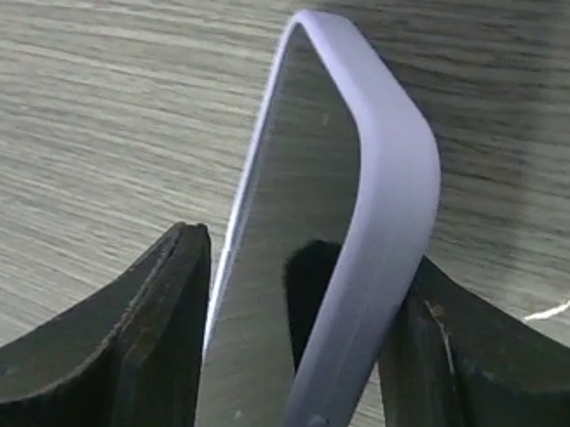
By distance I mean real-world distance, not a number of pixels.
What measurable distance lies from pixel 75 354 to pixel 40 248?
0.159 meters

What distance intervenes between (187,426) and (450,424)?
0.059 meters

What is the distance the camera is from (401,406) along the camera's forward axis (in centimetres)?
11.5

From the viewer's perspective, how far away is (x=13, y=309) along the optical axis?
0.248 meters

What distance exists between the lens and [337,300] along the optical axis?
0.354 ft

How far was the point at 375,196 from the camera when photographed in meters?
0.101

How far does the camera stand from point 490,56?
13.7cm

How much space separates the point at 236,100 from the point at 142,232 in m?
0.056

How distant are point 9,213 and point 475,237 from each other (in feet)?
0.504

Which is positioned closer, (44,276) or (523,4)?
(523,4)

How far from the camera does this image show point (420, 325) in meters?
0.098

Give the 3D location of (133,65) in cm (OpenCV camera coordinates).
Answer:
(-4.1, -4.0, 18.2)

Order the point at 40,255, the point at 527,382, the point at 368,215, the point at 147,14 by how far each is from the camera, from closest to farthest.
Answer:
the point at 527,382 → the point at 368,215 → the point at 147,14 → the point at 40,255

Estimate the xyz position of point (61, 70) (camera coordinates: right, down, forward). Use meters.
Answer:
(-0.064, -0.041, 0.195)

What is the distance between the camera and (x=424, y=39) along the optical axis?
14.2 cm

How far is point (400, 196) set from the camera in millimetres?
102

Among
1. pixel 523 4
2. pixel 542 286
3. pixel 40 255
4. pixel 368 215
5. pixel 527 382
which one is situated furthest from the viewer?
pixel 40 255

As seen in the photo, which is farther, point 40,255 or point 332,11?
point 40,255

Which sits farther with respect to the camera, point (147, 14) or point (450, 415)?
point (147, 14)

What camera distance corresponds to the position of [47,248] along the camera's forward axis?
226mm

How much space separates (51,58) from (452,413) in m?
0.158

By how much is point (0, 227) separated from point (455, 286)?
177 mm

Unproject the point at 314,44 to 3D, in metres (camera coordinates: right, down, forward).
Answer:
(0.006, -0.034, 0.136)
